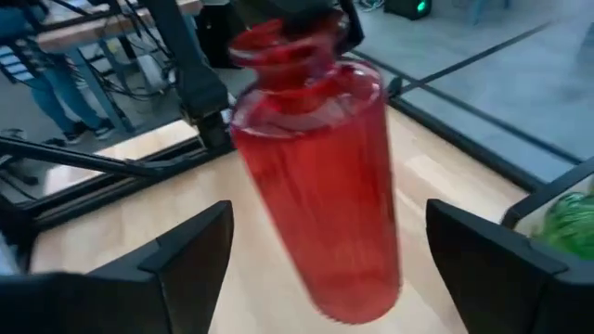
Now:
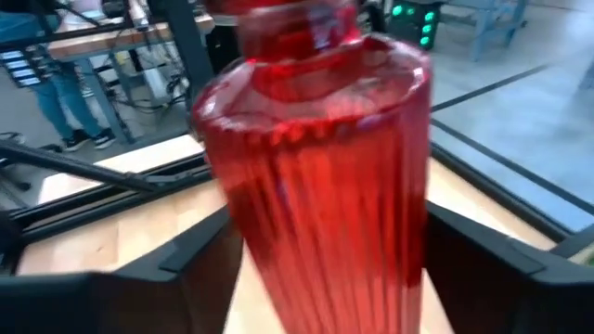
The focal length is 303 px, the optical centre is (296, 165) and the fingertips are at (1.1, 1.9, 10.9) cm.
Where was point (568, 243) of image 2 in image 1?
[538, 194]
